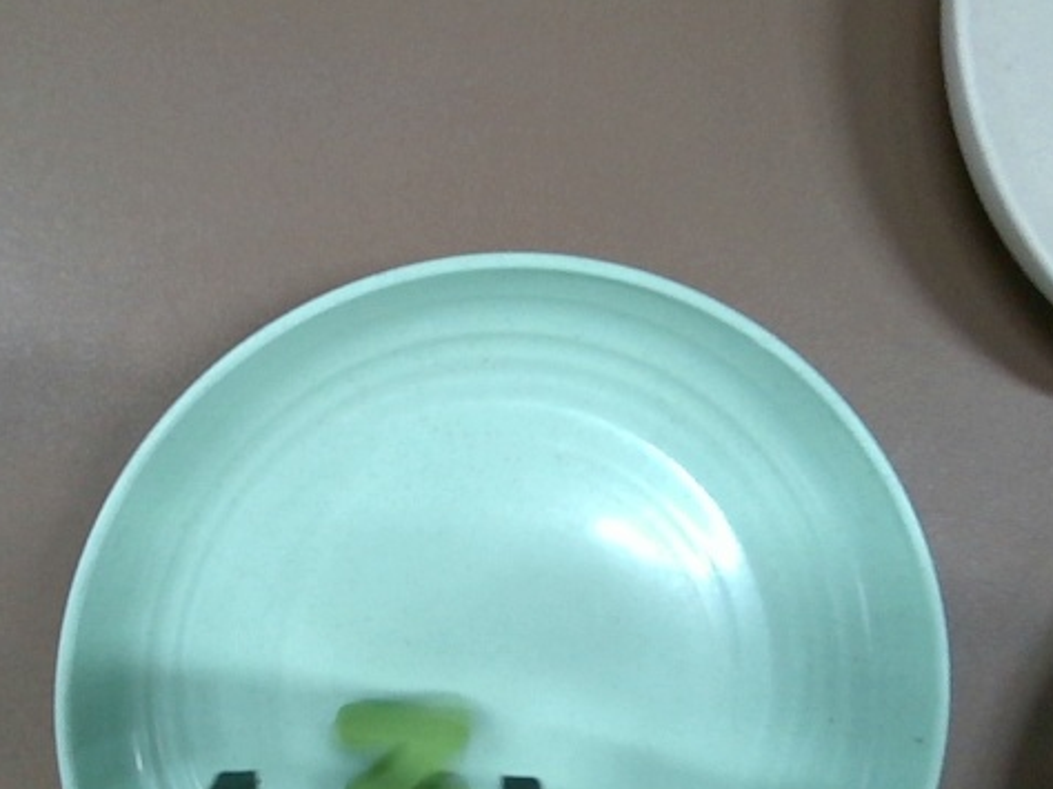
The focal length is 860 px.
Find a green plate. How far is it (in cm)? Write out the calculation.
Location: (545, 490)
Opposite edges: (59, 736), (926, 548)
Apparent span = √((926 − 59)² + (736 − 548)²) = 887 px
True span ≈ 19.6 cm
Distance from the camera = focal length × true span / apparent span = 860 × 19.6 / 887 = 19.0 cm
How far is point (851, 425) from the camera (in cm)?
19.2
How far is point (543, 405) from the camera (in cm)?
20.5
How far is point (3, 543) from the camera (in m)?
0.208
